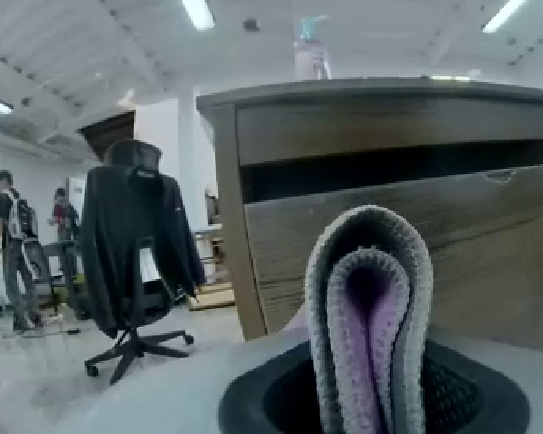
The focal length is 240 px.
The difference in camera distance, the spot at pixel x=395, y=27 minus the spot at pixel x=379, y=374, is 7.0 feet.
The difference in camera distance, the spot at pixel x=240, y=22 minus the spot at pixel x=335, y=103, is 7.0 feet.
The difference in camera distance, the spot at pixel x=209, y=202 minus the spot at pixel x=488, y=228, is 10.8 feet.
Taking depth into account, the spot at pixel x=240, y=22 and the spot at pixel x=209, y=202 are 7.4 feet apart.
